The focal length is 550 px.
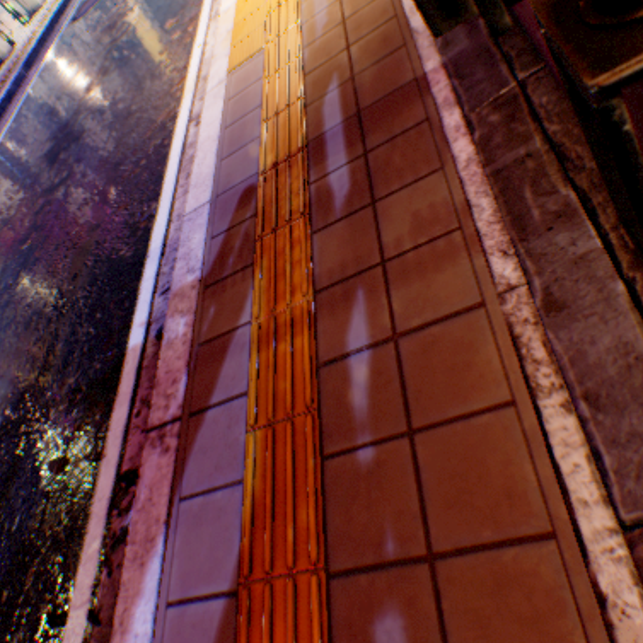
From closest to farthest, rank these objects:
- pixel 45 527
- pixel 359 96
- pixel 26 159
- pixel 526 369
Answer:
pixel 526 369 < pixel 359 96 < pixel 45 527 < pixel 26 159

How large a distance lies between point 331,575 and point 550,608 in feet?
1.99

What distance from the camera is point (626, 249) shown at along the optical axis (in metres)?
1.58

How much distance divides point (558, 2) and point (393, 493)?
4.53 ft

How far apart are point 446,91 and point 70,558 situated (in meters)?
2.84

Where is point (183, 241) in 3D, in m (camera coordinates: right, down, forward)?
(-0.82, -0.49, 3.16)

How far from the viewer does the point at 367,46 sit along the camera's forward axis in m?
3.00

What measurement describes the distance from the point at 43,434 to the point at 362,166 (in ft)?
8.44

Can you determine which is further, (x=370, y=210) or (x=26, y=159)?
(x=26, y=159)

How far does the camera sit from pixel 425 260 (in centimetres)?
204

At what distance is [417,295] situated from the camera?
199 centimetres

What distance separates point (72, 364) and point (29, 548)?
44.6 inches

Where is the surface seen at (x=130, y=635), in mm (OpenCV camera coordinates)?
(-674, 1075, 2059)

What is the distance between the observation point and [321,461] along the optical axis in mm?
1919

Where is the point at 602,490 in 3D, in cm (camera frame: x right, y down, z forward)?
(67, 39, 142)

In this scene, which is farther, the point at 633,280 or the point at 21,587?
the point at 21,587

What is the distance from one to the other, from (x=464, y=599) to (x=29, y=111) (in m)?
10.1

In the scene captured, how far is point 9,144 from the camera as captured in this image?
8.45m

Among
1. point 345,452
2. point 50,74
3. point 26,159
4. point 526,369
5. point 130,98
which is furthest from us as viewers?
point 50,74

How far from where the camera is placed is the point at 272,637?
5.72 ft

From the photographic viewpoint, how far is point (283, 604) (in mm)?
1769

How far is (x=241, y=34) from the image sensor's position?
13.9ft

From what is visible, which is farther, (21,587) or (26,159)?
(26,159)
